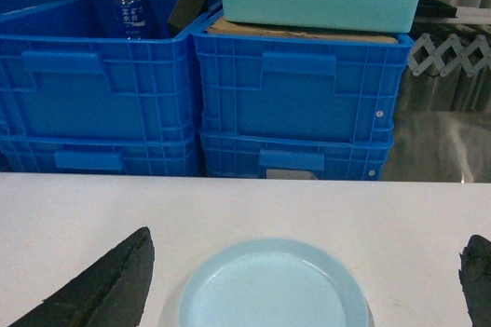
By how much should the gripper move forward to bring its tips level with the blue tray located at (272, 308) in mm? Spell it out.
one hundred seventy-eight millimetres
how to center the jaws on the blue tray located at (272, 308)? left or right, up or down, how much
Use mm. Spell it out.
thirteen millimetres to the left, then two hundred fifty-six millimetres down
